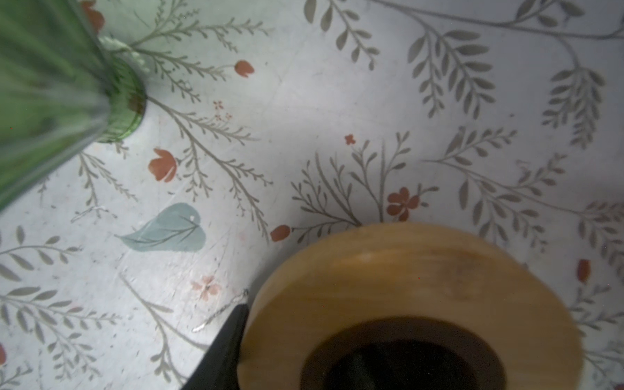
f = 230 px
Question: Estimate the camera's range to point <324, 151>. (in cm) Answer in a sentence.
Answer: The camera is 9.3 centimeters from point <324, 151>.

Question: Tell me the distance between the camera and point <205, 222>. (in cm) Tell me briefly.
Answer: Around 9.3 centimeters.

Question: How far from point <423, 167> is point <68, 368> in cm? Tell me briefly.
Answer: ~17.1 centimeters

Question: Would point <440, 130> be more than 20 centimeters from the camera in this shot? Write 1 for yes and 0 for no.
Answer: 0

